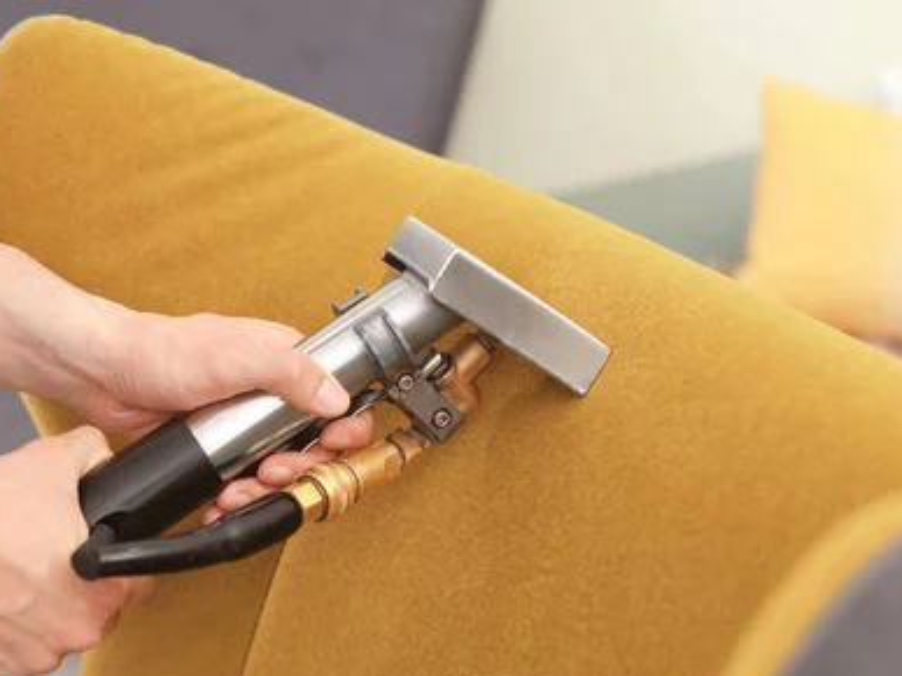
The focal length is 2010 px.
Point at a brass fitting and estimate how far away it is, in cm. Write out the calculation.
Position in the image: (353, 476)
Edges: (301, 504), (420, 439)
Apparent size = sqrt((420 - 301)^2 + (504 - 439)^2) = 136 px
Real size: about 6.3 cm
Depth = focal length * real size / apparent size = 2010 * 6.3 / 136 = 93.1 cm
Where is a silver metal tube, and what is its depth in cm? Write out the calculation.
Position in the image: (339, 357)
Edges: (208, 455), (430, 297)
Apparent size = sqrt((430 - 208)^2 + (455 - 297)^2) = 272 px
Real size: about 13.1 cm
Depth = focal length * real size / apparent size = 2010 * 13.1 / 272 = 96.8 cm
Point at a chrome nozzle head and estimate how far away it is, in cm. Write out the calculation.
Position in the image: (497, 306)
Edges: (395, 234), (597, 374)
Apparent size = sqrt((597 - 395)^2 + (374 - 234)^2) = 246 px
Real size: about 11.3 cm
Depth = focal length * real size / apparent size = 2010 * 11.3 / 246 = 92.3 cm
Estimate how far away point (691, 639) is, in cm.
89.8
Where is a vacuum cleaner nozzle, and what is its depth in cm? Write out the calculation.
Position in the image: (369, 371)
Edges: (75, 558), (532, 297)
Apparent size = sqrt((532 - 75)^2 + (558 - 297)^2) = 526 px
Real size: about 24.8 cm
Depth = focal length * real size / apparent size = 2010 * 24.8 / 526 = 94.8 cm
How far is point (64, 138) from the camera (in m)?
1.077
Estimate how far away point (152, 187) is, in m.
1.060
